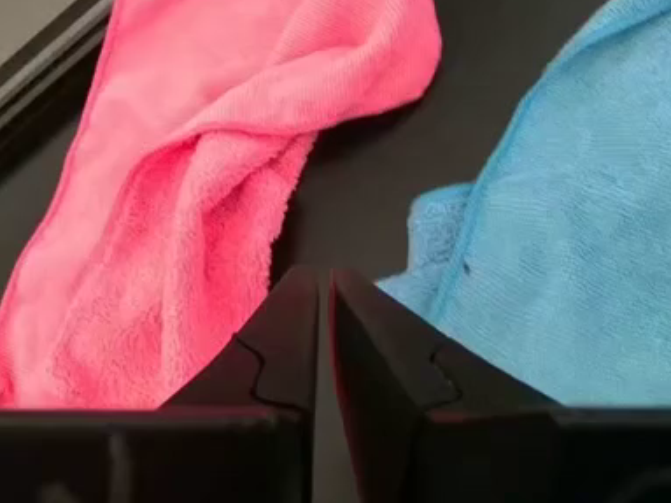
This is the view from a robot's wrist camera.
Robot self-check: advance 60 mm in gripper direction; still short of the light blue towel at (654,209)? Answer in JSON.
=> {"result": true}
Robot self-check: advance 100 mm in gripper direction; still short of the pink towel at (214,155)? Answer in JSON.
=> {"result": true}
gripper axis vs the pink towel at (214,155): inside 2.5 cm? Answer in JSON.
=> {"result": false}
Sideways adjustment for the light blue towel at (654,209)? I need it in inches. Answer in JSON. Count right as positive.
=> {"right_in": 6}
